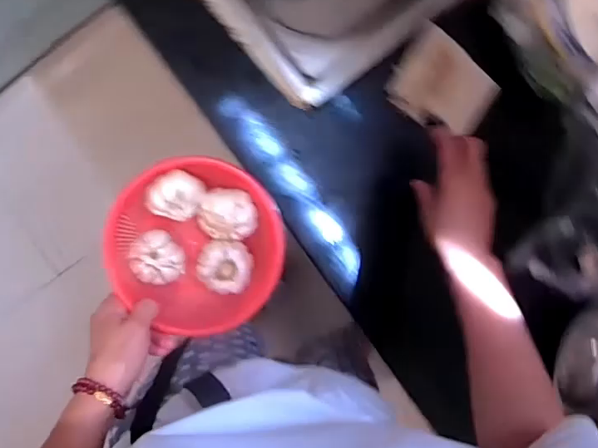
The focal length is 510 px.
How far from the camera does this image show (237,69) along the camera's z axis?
0.638 meters

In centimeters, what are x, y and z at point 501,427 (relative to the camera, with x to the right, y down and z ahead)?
(19.1, 18.5, 41.6)

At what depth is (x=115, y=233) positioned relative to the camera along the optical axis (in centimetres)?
48.6

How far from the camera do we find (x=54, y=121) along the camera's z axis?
1307mm

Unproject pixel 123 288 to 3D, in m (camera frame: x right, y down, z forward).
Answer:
(-0.173, 0.067, 0.487)

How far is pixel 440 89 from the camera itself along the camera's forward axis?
66.0cm

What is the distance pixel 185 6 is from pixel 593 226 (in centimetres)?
66.4

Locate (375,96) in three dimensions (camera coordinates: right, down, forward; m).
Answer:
(0.106, -0.166, 0.663)

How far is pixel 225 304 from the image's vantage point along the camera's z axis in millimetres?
535

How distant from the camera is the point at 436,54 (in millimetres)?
653

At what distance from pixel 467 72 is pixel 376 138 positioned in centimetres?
15.8

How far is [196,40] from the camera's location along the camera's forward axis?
0.630 meters

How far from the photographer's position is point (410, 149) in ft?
2.218

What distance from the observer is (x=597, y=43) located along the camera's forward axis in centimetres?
54.0
